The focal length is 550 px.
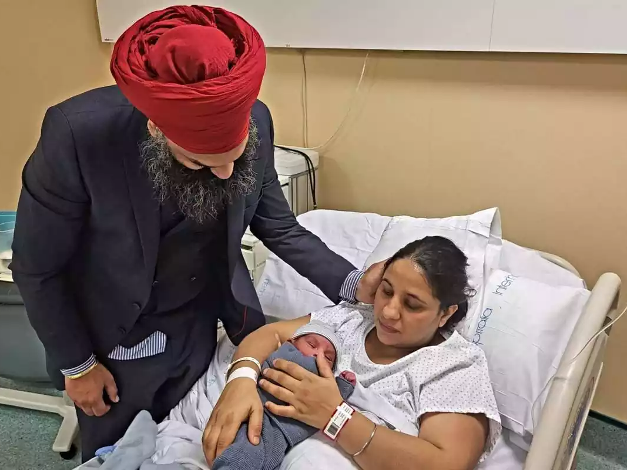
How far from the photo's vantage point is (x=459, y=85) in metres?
1.82

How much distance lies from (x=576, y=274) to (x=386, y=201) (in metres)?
0.74

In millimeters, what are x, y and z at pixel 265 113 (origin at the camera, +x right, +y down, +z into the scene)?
(-116, -293, 1334)

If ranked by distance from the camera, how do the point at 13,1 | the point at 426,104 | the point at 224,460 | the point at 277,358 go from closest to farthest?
the point at 224,460, the point at 277,358, the point at 426,104, the point at 13,1

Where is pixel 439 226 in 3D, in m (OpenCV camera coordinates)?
(0.39, -0.03, 1.71)

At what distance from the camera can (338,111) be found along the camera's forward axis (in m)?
2.10

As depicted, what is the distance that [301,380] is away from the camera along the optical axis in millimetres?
1161

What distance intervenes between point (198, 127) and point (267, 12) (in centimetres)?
131

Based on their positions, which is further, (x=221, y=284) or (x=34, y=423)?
(x=34, y=423)

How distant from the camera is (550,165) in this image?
1739 millimetres

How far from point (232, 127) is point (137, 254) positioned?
39 centimetres

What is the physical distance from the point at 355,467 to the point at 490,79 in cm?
126

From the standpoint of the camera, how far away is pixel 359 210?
2200 mm

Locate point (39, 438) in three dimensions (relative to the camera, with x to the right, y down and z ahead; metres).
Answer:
(-0.98, 0.73, 2.01)

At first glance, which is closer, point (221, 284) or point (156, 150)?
point (156, 150)

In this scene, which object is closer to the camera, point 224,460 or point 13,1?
point 224,460

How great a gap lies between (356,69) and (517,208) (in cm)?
75

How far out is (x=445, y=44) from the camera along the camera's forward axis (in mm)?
1760

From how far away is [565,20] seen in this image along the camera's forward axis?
155cm

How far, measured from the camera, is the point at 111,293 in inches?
49.6

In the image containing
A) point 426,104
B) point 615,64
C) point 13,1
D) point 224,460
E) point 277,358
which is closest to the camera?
point 224,460

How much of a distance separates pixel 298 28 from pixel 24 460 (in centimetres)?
180

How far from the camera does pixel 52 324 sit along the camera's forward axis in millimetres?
1205
